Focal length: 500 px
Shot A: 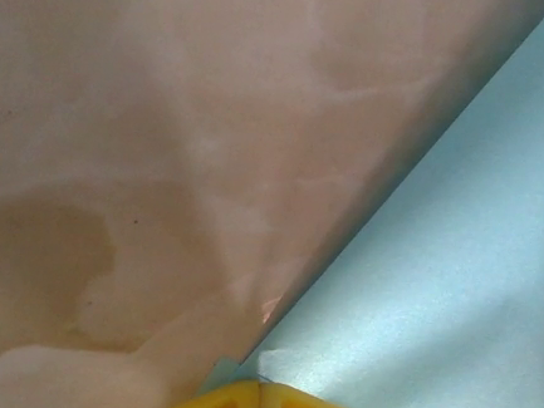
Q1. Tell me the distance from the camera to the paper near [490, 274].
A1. Around 10.6cm.

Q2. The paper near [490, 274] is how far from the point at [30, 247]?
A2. Around 8.9cm.

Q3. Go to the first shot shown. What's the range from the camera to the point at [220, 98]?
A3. Around 7.3cm.

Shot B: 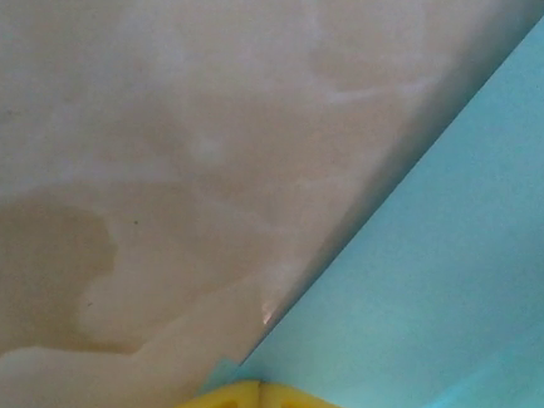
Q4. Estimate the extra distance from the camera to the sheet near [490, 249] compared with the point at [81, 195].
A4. Around 3.5cm.

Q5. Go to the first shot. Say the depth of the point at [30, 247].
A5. Around 6.8cm.

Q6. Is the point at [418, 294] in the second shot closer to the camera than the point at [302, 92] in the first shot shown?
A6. No.

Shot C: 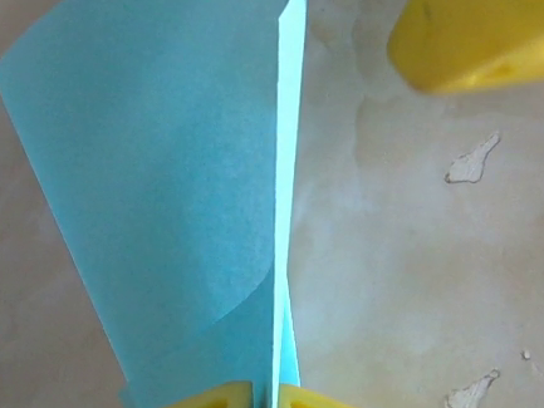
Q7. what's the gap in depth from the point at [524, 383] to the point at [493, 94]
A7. Around 2.3cm.

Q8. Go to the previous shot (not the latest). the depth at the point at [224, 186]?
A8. Around 7.7cm.

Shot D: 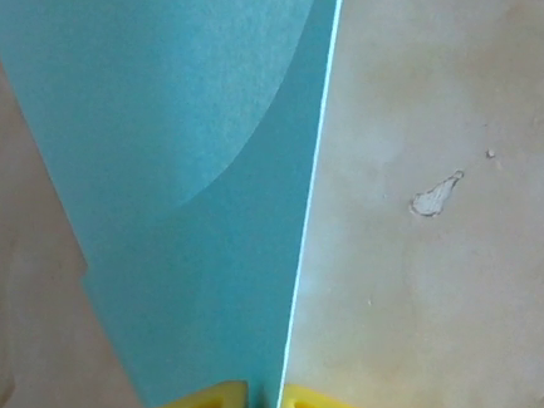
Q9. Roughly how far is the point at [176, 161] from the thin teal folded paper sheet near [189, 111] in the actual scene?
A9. Around 1.2cm.

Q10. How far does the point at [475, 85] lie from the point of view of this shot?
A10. Around 10.8cm.

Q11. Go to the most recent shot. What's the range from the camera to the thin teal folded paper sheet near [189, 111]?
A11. Around 11.6cm.

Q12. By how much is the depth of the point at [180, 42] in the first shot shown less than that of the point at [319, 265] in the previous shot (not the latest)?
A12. 4.8cm.

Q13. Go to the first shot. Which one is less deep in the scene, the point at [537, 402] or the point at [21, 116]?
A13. The point at [21, 116].

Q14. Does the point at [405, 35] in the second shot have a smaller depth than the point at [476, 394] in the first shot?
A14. Yes.

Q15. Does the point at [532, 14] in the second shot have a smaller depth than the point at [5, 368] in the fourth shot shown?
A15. Yes.

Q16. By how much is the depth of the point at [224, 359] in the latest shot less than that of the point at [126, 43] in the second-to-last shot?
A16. 4.3cm.

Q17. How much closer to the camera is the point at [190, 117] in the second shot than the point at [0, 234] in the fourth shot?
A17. 4.9cm.

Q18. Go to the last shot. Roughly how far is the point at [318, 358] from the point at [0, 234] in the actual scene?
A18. Around 8.4cm.

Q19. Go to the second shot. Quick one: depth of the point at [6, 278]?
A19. Around 6.8cm.

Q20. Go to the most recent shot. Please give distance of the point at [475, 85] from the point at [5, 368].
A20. Around 12.5cm.

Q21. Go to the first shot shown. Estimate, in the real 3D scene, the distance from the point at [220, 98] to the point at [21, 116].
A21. Around 2.7cm.

